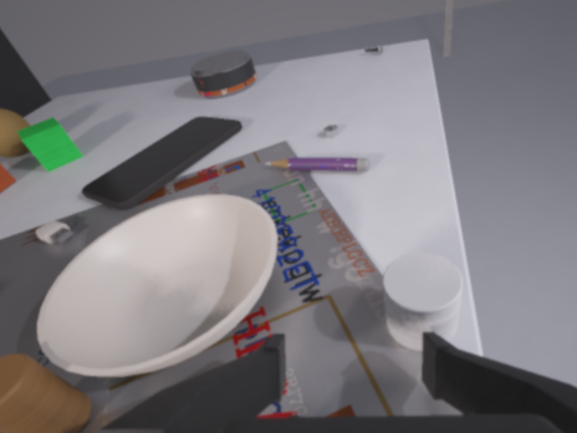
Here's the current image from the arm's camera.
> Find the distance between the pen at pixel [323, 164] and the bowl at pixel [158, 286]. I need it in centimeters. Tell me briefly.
Around 15.3 cm.
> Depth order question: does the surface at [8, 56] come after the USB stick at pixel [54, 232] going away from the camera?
Yes
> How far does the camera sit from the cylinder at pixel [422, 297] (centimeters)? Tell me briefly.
It's 13.9 cm away.
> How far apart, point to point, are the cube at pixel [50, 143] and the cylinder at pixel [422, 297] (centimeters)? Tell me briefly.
Roughly 44.5 cm in a straight line.
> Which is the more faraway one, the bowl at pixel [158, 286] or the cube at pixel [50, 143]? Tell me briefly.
It's the cube.
